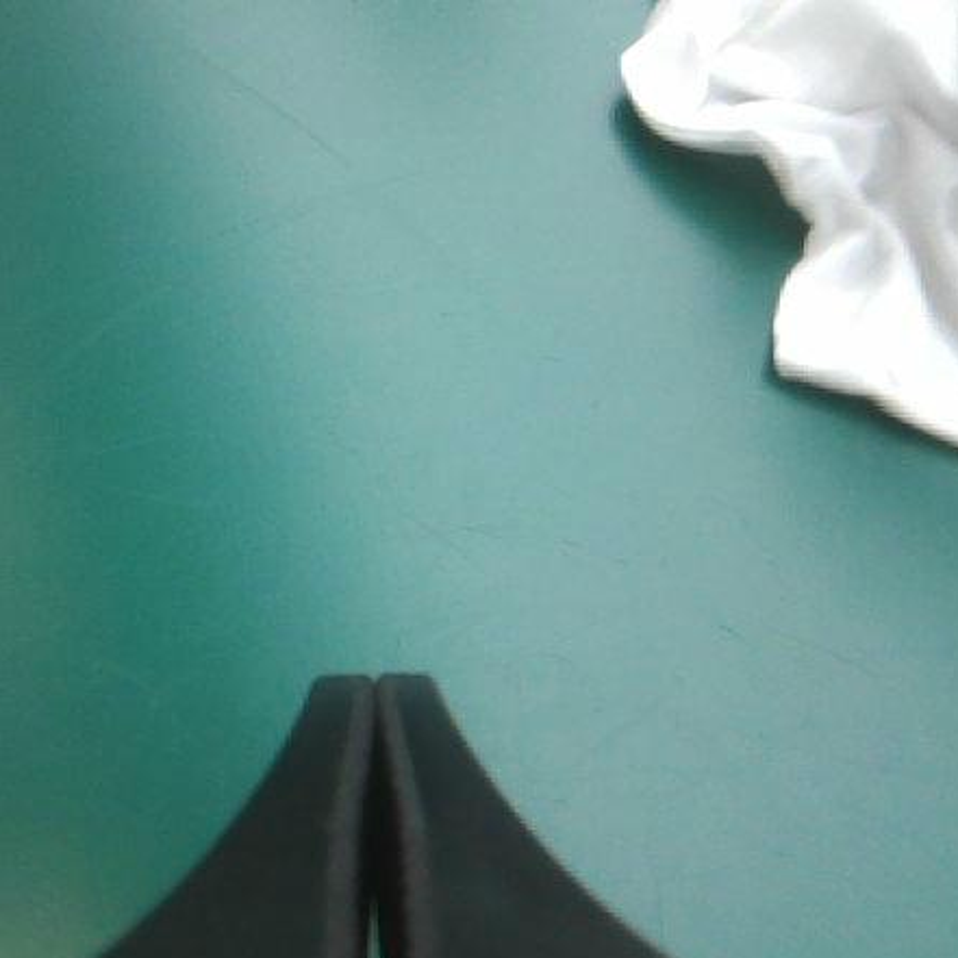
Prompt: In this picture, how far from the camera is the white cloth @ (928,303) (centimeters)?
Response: approximately 41.2 cm

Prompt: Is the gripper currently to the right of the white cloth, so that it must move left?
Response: no

